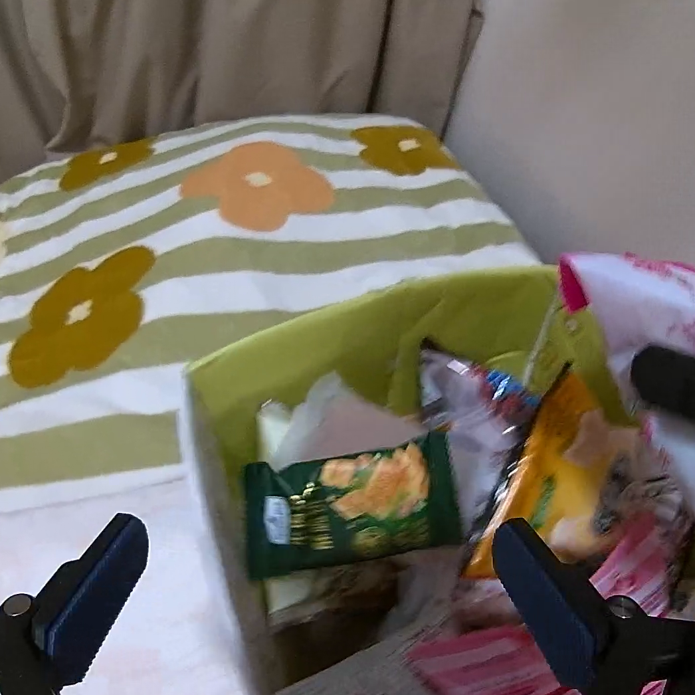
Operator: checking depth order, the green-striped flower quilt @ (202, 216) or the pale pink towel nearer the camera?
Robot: the pale pink towel
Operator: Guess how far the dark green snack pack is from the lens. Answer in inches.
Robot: 7.4 inches
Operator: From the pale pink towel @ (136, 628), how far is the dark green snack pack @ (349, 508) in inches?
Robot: 7.4 inches
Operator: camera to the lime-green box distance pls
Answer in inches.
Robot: 8.5 inches
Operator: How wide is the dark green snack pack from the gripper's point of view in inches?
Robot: 2.1 inches
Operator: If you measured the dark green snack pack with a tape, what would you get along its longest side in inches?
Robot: 4.1 inches
